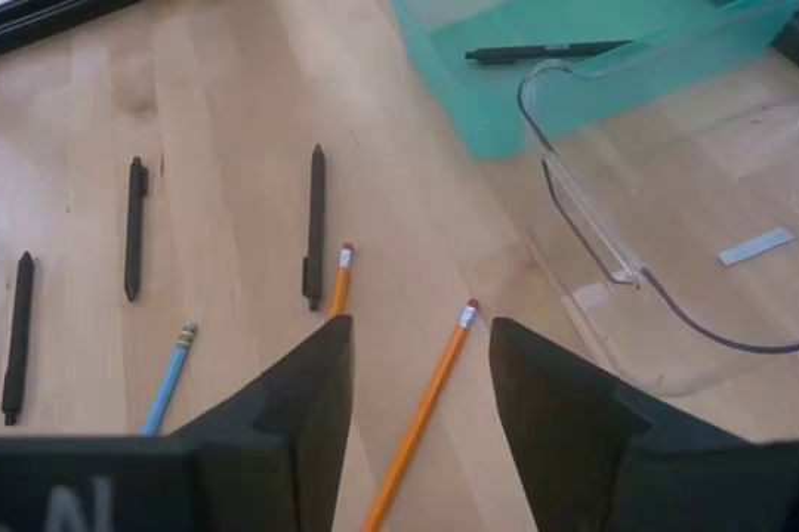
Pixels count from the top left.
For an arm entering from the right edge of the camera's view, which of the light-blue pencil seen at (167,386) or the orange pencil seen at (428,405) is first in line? The orange pencil
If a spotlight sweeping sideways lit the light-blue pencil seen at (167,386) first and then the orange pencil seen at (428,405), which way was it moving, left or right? Right
